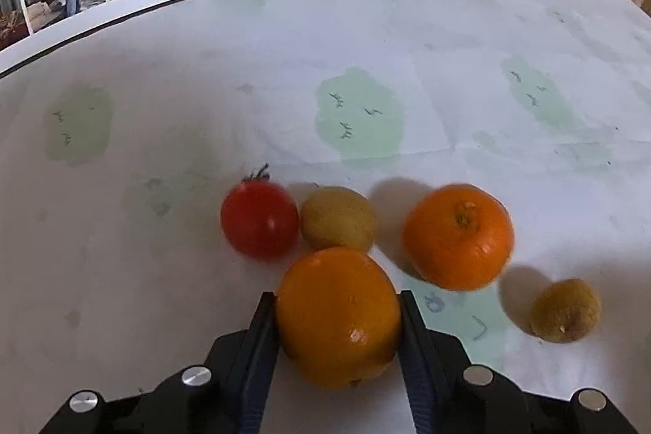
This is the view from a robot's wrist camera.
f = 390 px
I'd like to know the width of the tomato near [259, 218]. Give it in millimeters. 27 millimeters
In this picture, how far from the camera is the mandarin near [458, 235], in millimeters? 119 millimeters
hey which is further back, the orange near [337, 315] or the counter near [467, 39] The counter
